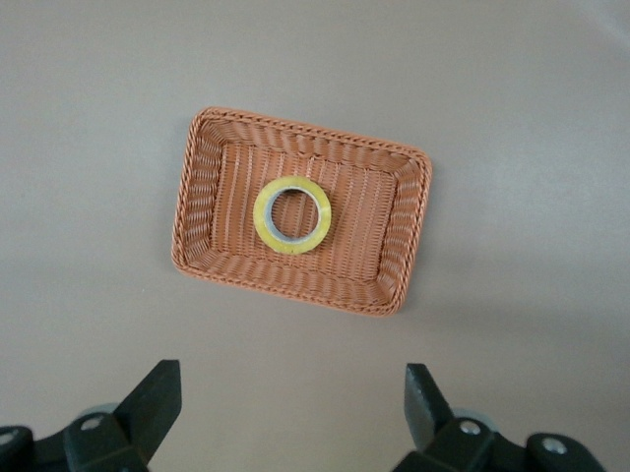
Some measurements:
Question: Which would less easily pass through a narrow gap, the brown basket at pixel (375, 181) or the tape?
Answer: the brown basket

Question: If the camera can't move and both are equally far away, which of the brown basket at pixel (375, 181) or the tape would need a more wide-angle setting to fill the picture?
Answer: the brown basket

